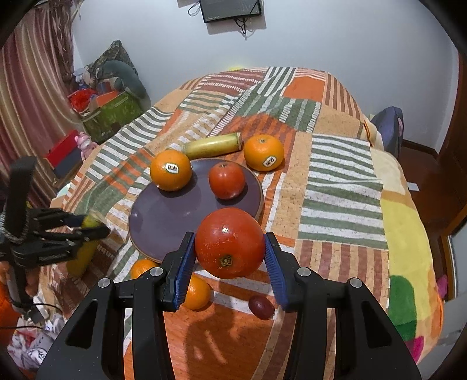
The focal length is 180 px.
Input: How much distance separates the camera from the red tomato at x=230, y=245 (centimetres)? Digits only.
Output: 9.5
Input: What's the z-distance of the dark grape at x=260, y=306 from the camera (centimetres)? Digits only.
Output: 13.7
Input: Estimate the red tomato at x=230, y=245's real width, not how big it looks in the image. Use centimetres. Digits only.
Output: 4.2
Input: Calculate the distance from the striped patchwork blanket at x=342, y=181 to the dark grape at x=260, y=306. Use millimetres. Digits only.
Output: 207
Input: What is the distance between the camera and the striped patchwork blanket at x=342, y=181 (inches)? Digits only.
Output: 9.1
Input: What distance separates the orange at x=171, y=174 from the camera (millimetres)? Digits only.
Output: 246
